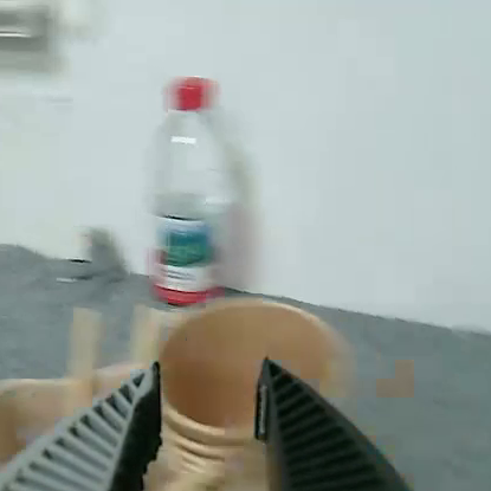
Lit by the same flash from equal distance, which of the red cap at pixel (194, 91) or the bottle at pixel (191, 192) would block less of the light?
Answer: The red cap.
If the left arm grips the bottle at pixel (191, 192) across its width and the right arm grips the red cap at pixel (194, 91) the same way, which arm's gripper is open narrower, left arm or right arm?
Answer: Right arm.
